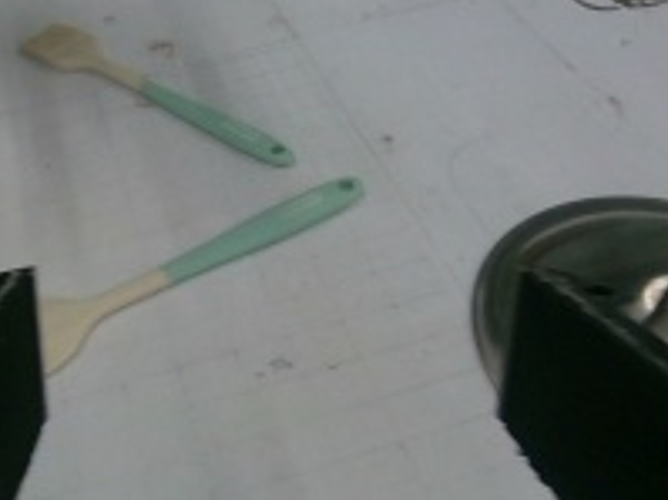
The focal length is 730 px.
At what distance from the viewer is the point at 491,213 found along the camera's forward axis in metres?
0.355

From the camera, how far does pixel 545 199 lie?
36.1 centimetres

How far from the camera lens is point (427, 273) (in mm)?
330

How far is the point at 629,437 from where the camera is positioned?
88mm

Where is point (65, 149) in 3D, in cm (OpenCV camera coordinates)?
(-14.4, -5.5, 37.7)

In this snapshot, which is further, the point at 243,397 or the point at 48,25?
the point at 48,25

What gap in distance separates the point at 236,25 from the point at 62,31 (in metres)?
0.110

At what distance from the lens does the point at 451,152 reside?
1.252 feet

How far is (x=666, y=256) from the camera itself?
33.3cm

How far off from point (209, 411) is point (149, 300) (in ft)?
0.205

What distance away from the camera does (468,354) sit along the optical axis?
0.302 meters

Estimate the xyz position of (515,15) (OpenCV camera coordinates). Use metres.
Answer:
(0.103, -0.138, 0.464)

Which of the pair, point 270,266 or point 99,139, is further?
point 99,139

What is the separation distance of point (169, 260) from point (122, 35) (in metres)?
0.193

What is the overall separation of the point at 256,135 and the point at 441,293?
0.419ft

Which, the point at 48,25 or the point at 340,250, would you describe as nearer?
the point at 340,250

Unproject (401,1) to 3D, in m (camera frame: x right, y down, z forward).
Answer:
(0.039, -0.153, 0.474)

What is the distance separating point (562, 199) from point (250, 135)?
0.498 feet

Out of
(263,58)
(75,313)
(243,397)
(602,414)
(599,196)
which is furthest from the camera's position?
(263,58)

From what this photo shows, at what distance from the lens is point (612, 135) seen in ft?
1.287

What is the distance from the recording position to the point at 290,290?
1.050 feet

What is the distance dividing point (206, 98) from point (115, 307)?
0.488 ft

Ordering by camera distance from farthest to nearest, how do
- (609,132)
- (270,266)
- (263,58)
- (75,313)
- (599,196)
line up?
(263,58), (609,132), (599,196), (270,266), (75,313)
